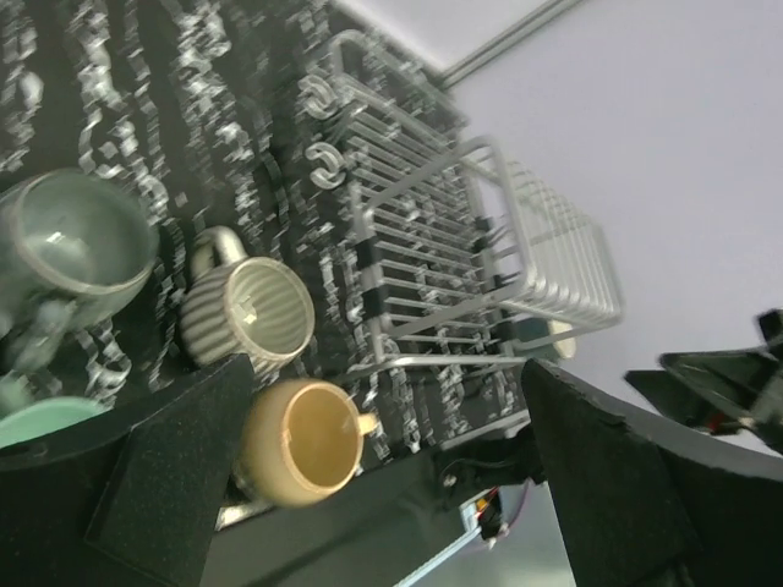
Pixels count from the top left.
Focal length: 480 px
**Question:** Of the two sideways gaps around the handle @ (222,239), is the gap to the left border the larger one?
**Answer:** No.

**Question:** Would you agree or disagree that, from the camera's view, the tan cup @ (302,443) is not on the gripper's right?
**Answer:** Agree.

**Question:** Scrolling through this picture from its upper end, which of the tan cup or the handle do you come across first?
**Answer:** The handle.

